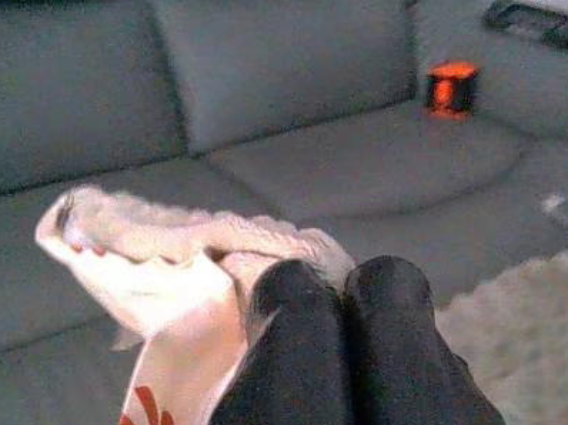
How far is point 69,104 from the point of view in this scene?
2.924 ft

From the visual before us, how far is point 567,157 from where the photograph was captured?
100.5 cm

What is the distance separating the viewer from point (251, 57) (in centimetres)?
103.5

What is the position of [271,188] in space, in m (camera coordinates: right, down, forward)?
(-0.018, -0.034, 0.892)

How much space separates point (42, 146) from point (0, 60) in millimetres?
131

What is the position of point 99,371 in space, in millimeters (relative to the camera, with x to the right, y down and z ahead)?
(-180, 155, 558)

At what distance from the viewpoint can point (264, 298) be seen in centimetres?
8.7

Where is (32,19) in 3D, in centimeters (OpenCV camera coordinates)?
(-37.0, -28.3, 88.7)

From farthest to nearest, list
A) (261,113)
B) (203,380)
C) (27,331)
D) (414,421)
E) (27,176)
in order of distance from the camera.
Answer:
(261,113)
(27,176)
(27,331)
(203,380)
(414,421)

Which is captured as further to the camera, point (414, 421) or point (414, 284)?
point (414, 284)

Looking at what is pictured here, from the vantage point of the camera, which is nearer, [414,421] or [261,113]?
[414,421]

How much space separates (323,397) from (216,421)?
0.01 metres

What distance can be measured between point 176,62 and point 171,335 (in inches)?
36.44

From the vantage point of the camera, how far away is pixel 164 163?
0.96 m

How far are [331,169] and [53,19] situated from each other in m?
0.48

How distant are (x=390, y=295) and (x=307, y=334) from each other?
18 mm

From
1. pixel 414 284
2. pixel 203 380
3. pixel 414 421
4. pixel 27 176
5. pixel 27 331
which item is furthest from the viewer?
pixel 27 176

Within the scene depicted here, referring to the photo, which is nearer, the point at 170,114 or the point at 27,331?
the point at 27,331

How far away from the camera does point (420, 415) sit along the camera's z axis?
60mm

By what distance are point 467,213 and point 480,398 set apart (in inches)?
32.94

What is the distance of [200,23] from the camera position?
1001 millimetres

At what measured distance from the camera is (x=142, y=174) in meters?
0.92

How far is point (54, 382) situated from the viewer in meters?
0.55
